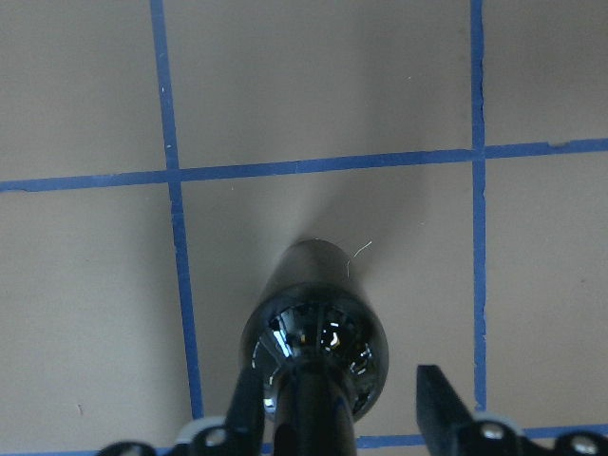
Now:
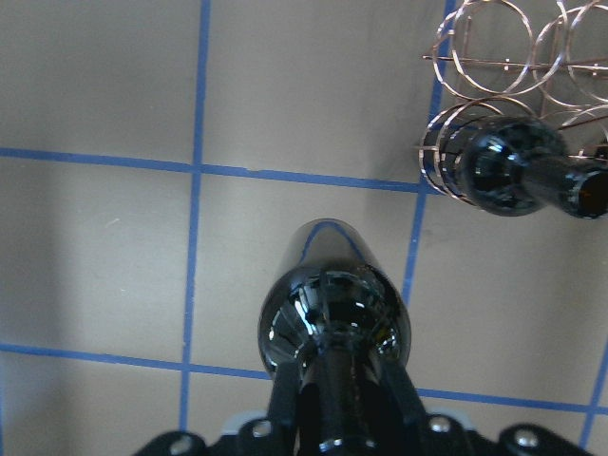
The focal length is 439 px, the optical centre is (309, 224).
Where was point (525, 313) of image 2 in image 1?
out of view
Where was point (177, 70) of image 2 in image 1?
[442, 24]
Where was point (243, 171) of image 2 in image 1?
[544, 147]
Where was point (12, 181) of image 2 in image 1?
[219, 215]
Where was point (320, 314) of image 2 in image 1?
moved
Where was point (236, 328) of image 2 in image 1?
[545, 368]
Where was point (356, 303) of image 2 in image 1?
moved
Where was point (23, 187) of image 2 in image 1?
[234, 220]
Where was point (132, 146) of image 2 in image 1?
[386, 138]
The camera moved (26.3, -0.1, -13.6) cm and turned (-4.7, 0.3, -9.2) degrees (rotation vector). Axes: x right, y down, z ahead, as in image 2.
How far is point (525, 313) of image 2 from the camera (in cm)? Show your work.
Match in image 1: out of view, so can't triangulate
Depth ≈ 49.2 cm
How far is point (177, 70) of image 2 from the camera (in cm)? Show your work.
Match in image 1: (442, 24)
Lens distortion: small
Corrected for the turn = (442, 24) rotated by (4.7, -0.3, 9.2) degrees = (479, 4)
Shift in x = 479 − 177 = 302 px
Pixels from centre = 479 − 309 = 170 px
Depth = (focal length × move right − pixels from centre × move ahead) / shift = (439 × 26.3 − 170 × (-13.6)) / 302 = (11545.7 − (-2312)) / 302 = 13857.7 / 302 = 45.9 cm
